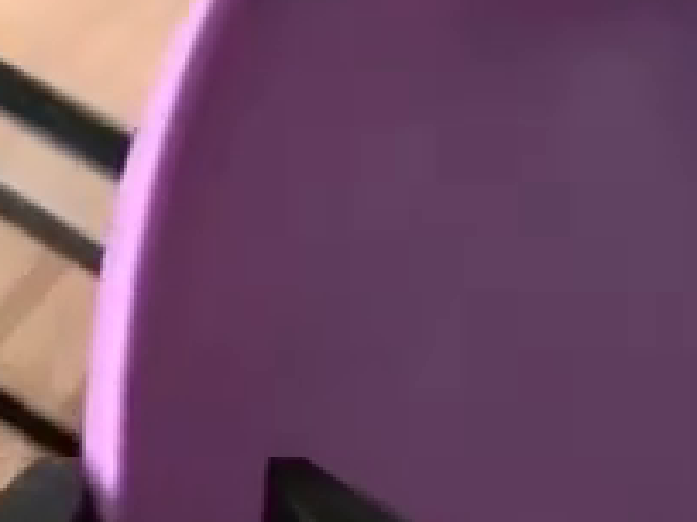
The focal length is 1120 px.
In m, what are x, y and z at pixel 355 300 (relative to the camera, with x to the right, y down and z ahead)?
(0.000, 0.005, 0.146)

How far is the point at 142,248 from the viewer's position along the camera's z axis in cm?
10.4

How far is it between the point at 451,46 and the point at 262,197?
0.139ft

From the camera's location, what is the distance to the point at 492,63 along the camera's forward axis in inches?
6.68

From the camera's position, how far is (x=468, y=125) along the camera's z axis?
16.5 cm

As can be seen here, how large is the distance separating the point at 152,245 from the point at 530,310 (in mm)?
83

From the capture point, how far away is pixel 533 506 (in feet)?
0.558

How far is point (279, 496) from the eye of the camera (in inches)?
3.84

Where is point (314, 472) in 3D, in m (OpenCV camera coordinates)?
(-0.003, 0.019, 0.102)

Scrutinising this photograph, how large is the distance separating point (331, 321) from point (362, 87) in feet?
0.099

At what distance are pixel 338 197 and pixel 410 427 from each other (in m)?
0.032

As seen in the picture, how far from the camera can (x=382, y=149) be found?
151mm

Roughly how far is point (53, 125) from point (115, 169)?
1.6 cm

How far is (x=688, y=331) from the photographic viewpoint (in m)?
0.199

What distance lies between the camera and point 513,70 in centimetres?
17.3

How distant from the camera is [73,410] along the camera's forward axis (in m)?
0.376

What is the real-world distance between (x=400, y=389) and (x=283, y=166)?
0.035 meters

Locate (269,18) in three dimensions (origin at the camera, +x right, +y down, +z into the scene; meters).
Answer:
(-0.010, -0.028, 0.131)
